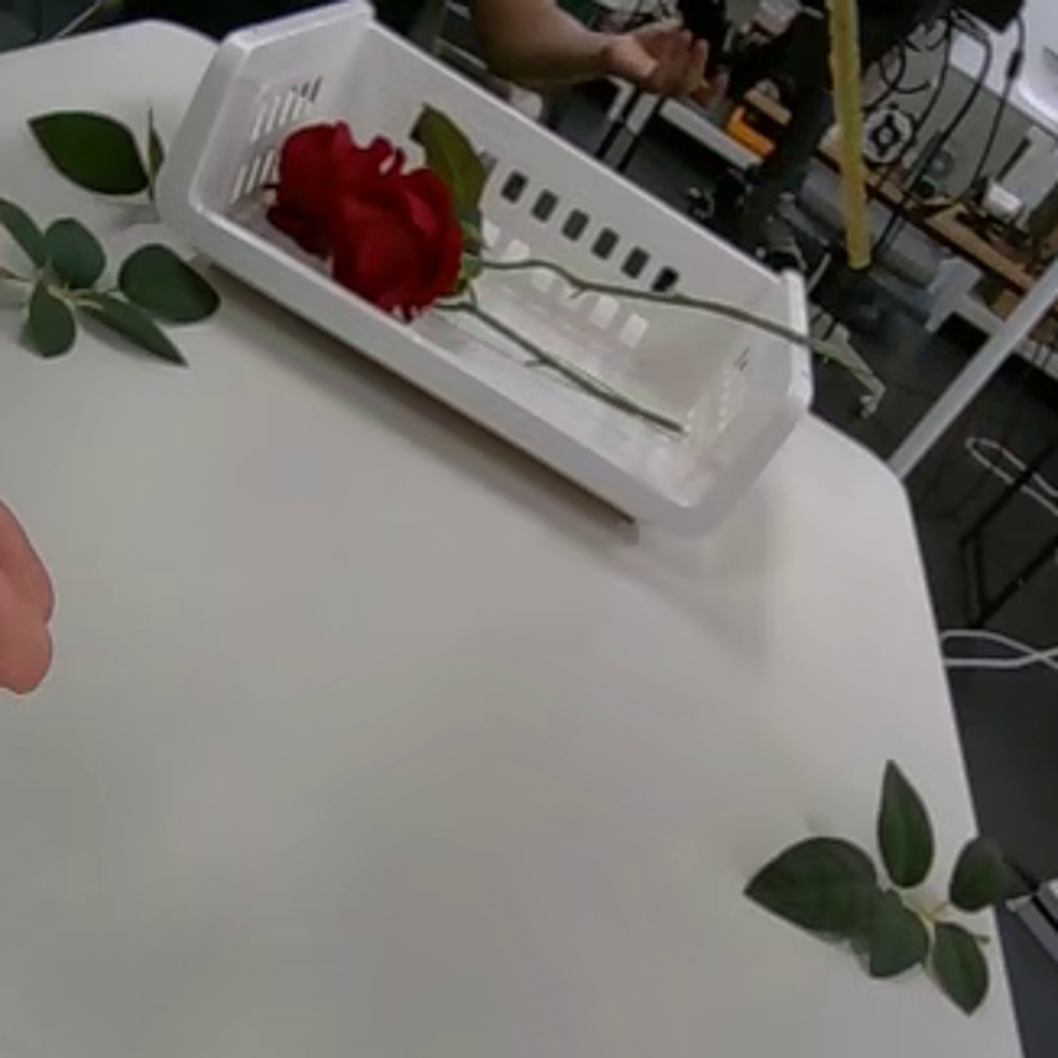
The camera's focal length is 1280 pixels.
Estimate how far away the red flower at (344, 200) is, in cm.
76.6
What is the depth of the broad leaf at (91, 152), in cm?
72.2
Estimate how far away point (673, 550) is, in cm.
75.9
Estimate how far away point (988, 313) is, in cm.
504.8
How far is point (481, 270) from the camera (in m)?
0.91
